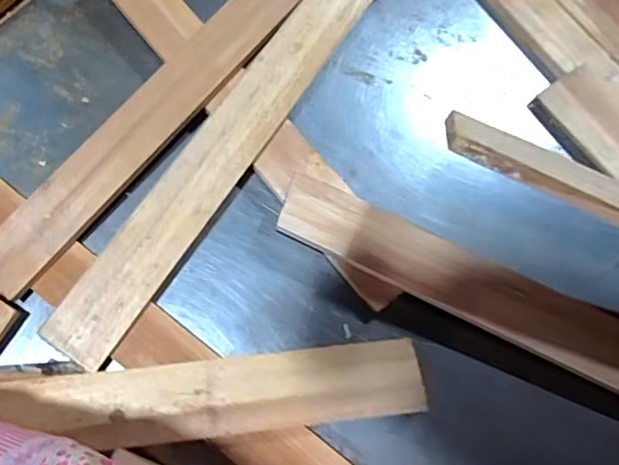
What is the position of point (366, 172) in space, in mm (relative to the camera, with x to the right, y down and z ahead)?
(57, -64, 576)

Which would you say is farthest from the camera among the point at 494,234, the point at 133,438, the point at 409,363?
the point at 494,234

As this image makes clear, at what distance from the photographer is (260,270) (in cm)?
53.1

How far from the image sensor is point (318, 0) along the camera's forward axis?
1.792ft

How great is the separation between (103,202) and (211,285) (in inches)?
5.08

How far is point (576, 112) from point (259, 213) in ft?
1.11

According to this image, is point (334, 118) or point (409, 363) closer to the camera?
point (409, 363)

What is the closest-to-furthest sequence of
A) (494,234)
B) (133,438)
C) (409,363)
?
(133,438) < (409,363) < (494,234)

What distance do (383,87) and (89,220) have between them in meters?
0.34

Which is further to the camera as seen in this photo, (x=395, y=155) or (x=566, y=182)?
(x=395, y=155)

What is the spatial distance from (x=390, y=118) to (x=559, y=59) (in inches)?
7.53

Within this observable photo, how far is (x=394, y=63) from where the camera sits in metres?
0.61

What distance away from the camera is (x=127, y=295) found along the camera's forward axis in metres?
0.46

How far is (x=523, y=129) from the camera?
1.986 feet

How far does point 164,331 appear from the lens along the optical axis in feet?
1.59

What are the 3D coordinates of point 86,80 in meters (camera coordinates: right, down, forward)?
(-0.241, -0.164, 0.544)

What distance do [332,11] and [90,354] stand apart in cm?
40.9

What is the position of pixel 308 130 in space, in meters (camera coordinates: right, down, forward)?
(-0.002, -0.109, 0.573)

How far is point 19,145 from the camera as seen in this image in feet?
1.68

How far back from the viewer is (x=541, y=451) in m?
0.55

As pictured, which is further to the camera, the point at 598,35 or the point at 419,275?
the point at 598,35

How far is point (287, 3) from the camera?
1.802ft

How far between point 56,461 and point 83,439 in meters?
0.18
